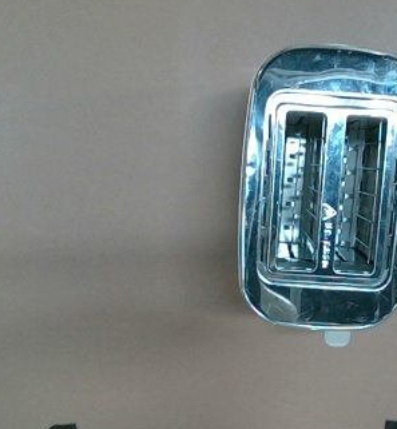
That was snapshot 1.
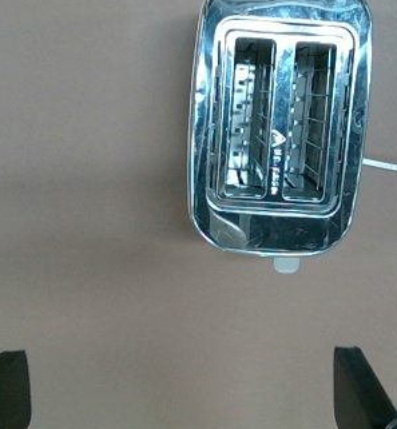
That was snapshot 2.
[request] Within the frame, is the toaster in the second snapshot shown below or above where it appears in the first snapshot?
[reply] Above
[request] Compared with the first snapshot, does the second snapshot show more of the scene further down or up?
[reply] Down
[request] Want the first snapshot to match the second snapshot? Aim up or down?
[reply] Down
